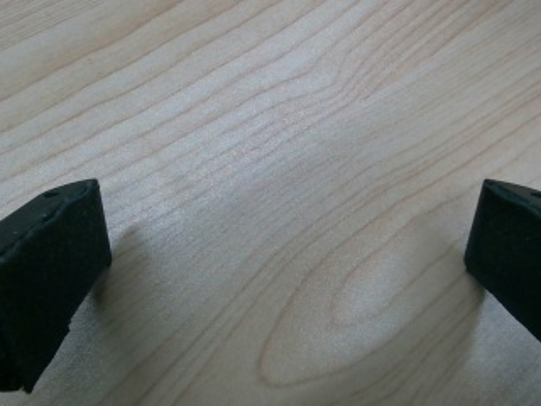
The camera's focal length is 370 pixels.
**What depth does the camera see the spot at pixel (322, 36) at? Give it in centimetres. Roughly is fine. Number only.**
12

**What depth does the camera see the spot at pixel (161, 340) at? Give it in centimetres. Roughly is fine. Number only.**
9

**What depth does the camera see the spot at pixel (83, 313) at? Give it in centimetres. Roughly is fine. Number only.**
9

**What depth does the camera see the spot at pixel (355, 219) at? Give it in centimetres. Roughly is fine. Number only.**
10

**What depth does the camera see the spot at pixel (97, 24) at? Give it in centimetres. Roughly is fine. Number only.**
12

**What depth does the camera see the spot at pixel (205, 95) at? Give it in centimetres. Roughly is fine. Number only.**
11

